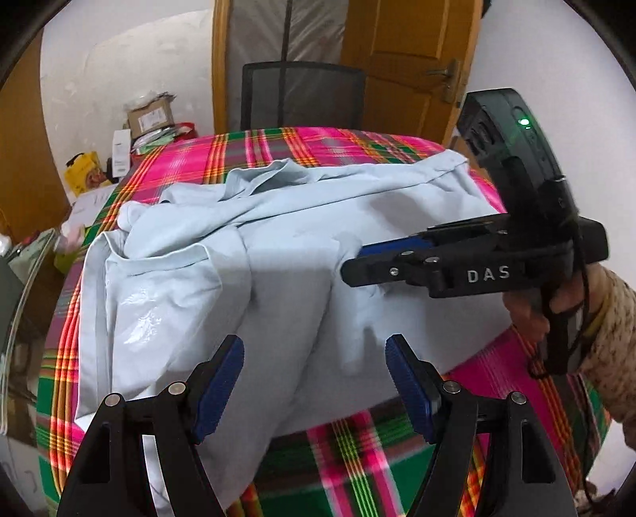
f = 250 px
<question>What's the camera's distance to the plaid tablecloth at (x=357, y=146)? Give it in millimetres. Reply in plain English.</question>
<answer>421 millimeters or so.</answer>
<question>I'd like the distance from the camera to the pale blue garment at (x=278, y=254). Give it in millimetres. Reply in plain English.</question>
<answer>Maybe 194 millimeters.</answer>
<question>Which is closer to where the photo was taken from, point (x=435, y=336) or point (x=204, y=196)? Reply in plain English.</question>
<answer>The closer one is point (x=435, y=336).</answer>
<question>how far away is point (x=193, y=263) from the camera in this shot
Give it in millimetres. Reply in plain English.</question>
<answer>Approximately 186 millimeters.</answer>
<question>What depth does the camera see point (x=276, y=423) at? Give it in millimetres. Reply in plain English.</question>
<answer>About 116 millimeters from the camera.</answer>
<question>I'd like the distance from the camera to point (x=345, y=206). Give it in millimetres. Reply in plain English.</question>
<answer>It's about 264 millimeters away.</answer>
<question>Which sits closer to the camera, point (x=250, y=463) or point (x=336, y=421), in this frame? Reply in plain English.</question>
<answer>Point (x=250, y=463) is nearer the lens.</answer>
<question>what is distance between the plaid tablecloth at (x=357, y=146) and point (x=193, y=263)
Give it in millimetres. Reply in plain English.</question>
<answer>About 376 millimeters, straight-line.</answer>
